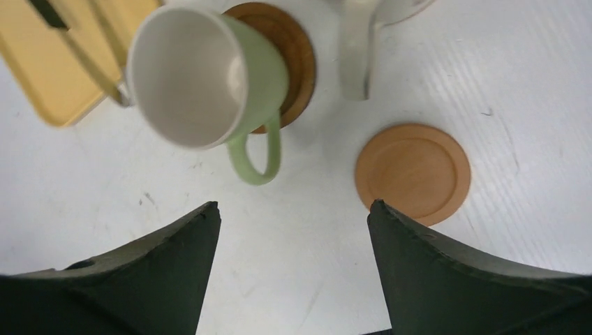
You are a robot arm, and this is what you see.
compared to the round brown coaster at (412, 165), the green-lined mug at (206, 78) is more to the left in this shot.
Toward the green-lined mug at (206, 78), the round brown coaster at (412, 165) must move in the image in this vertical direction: up.
